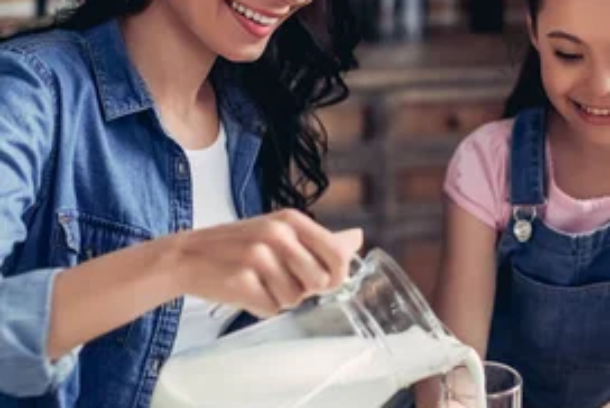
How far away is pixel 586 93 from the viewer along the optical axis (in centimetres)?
147

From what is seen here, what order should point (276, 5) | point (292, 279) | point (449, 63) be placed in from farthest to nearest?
point (449, 63) > point (276, 5) > point (292, 279)

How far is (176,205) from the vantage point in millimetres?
1515

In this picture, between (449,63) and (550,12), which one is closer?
(550,12)

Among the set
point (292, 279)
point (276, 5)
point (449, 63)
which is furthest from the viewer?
point (449, 63)

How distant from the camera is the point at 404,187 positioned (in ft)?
9.89

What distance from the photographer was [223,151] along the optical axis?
1.60 m

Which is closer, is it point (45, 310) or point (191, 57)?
point (45, 310)

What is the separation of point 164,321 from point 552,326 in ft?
1.58

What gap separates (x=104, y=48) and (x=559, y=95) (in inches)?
20.4

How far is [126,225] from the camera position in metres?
1.47

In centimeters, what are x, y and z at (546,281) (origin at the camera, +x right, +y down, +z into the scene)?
(29, 9, 161)

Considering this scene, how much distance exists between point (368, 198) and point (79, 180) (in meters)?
1.60

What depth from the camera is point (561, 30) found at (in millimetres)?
1475

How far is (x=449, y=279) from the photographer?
1.59m

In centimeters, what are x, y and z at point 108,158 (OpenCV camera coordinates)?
(-21, -5, 146)

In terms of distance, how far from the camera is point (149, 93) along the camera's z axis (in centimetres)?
149

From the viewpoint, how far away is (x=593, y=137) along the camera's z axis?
4.98 ft

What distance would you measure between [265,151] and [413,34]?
174 centimetres

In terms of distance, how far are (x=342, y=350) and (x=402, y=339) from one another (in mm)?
48

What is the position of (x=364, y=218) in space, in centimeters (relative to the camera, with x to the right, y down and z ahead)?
(14, 3, 302)

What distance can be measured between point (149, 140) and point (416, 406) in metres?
0.42
